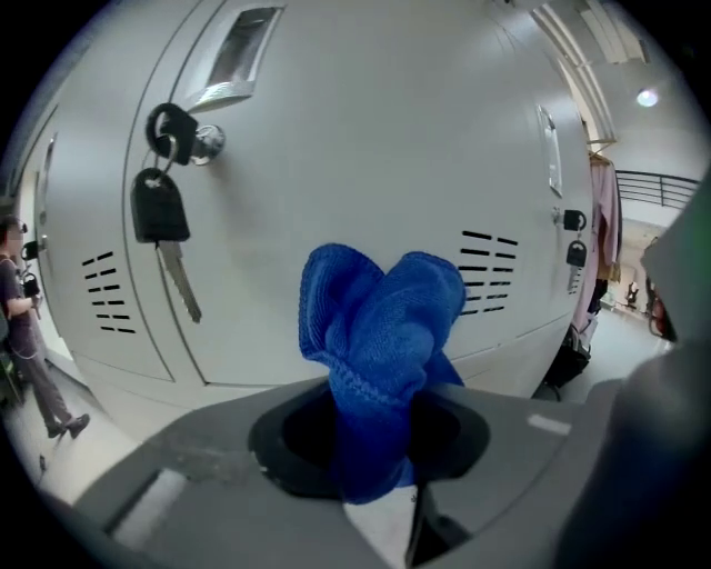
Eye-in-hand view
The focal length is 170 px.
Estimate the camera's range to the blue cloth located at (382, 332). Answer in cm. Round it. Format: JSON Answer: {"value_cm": 8}
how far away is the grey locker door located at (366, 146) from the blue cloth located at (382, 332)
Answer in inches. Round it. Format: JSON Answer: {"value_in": 4}
